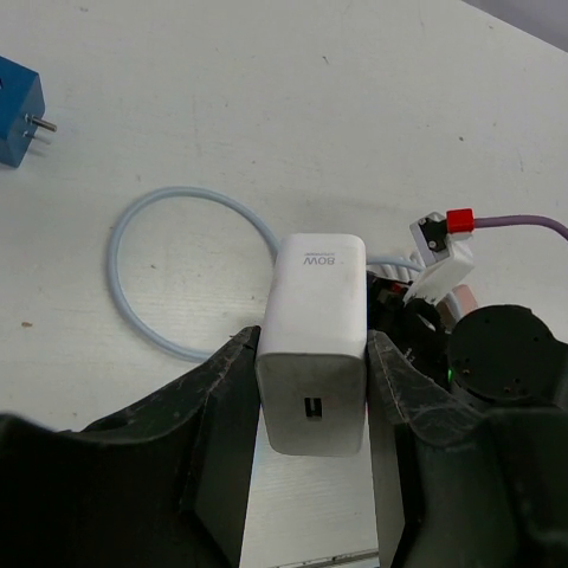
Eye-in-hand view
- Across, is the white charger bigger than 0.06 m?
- no
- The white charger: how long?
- approximately 0.074 m
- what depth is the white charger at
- approximately 0.128 m
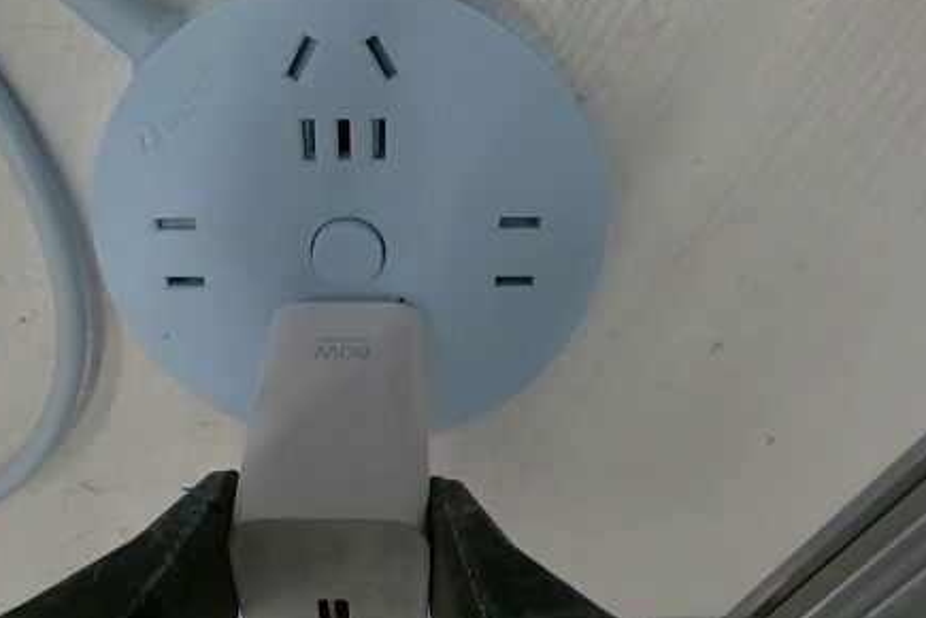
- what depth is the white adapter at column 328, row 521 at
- approximately 0.126 m
